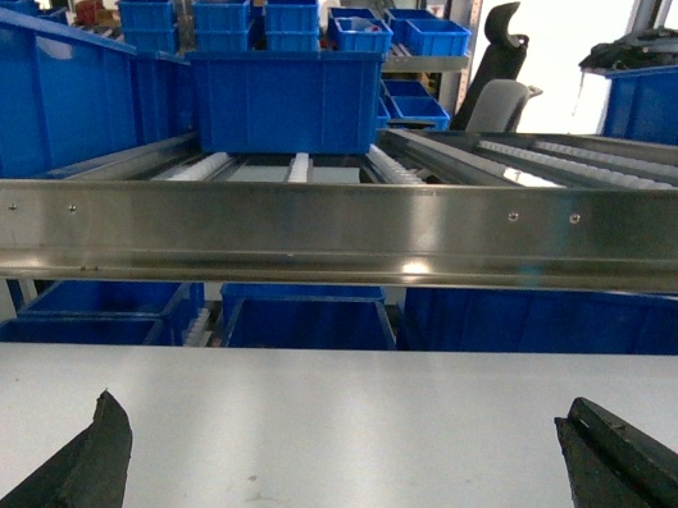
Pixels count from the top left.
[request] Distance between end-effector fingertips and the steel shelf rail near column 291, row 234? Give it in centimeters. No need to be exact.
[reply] 41 cm
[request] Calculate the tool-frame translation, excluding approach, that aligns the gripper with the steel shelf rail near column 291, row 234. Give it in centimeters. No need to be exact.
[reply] left by 2 cm; down by 12 cm
